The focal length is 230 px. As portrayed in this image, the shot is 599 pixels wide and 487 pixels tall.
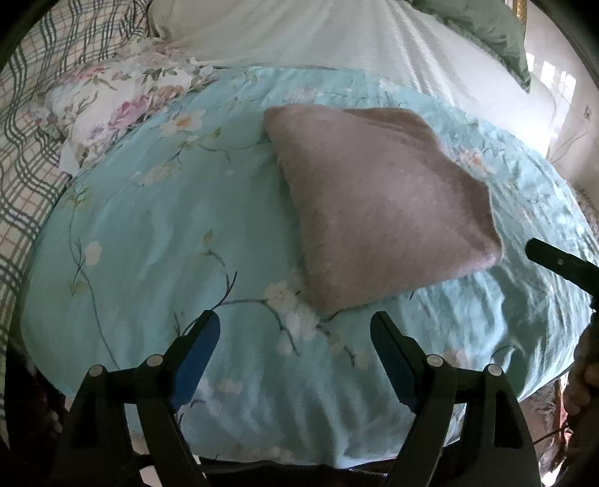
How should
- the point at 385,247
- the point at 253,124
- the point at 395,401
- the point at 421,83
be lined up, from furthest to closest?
the point at 421,83 → the point at 253,124 → the point at 385,247 → the point at 395,401

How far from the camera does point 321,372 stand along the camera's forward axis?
14.5cm

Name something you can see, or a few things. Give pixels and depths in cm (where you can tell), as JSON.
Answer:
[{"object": "white striped duvet", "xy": [337, 33]}, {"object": "floral pillow", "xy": [112, 97]}, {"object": "folded pink knit garment", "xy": [378, 209], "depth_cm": 18.3}, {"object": "light blue floral bedsheet", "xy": [157, 232], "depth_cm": 20.7}, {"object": "green pillow", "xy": [486, 29]}]

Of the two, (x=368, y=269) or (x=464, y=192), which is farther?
(x=464, y=192)

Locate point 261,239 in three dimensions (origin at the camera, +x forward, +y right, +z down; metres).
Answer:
(0.206, -0.030, -0.012)

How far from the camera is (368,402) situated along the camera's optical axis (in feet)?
0.44

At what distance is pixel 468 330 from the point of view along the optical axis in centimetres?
16.3

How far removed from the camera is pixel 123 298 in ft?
0.54

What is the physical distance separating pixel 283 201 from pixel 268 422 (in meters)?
0.20

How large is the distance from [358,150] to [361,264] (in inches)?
5.14

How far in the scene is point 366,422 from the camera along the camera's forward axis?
126 mm

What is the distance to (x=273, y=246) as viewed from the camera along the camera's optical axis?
7.97 inches

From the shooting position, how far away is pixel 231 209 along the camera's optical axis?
0.23 m

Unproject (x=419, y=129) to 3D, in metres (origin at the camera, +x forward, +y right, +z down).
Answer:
(0.265, 0.180, -0.179)

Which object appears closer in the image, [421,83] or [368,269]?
[368,269]

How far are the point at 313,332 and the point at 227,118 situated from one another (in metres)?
0.36

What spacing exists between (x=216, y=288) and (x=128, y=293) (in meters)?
0.09

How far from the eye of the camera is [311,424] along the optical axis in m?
0.13
